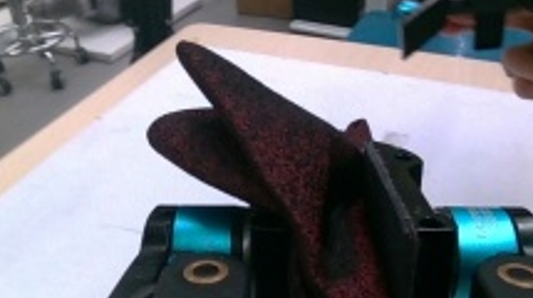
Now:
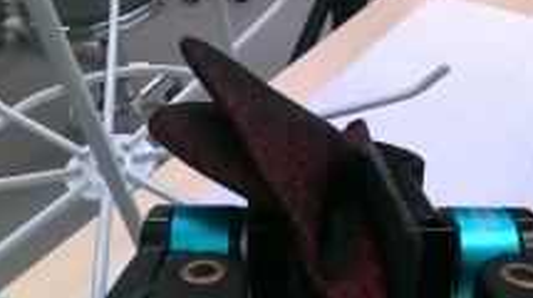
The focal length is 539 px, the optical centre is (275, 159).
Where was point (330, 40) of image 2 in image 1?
[98, 93]
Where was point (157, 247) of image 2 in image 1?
on the gripper
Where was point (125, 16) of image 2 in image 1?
out of view
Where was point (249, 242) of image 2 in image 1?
on the gripper
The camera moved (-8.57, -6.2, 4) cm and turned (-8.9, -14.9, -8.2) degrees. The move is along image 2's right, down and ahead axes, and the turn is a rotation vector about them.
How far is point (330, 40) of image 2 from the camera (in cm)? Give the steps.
In image 1: (98, 93)
Lens distortion: small
Without the rotation = (98, 93) rotated by (8.9, 14.9, 8.2) degrees = (257, -4)
Shift in x = 257 − 330 = -73 px
Pixels from centre = 257 − 275 = -18 px
Depth = (focal length × move right − pixels from centre × move ahead) / shift = (539 × (-8.57) − (-18) × 4) / (-73) = (-4619.23 − (-72)) / (-73) = -4547.23 / (-73) = 62.3 cm
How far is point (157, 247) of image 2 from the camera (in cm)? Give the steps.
In image 1: it moves with the camera, so can't triangulate
Depth by eye ≈ 8.5 cm
